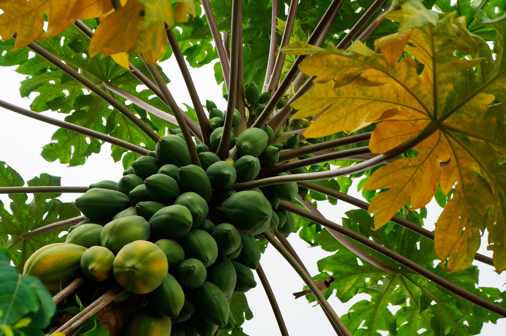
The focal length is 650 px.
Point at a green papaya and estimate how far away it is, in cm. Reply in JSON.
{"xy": [55, 264], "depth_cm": 151.4}
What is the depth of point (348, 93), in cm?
176.9
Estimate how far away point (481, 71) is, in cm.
177.2
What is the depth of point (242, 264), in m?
1.890
